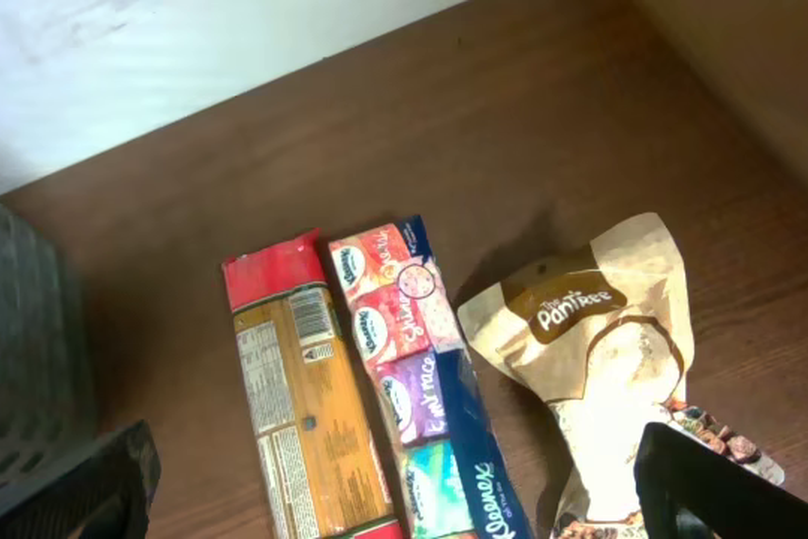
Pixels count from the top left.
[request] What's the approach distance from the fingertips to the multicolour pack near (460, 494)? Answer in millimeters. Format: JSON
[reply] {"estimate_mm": 129}
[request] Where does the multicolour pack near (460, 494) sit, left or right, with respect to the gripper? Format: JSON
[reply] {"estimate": "right"}
